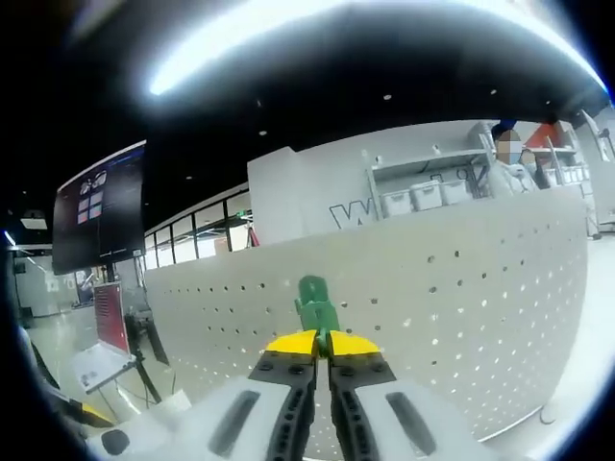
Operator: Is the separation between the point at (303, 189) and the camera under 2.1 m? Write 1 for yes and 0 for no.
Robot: 0
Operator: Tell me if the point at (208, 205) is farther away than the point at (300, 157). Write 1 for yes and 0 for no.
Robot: 1
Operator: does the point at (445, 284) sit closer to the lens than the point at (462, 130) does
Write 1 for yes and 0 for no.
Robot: 1
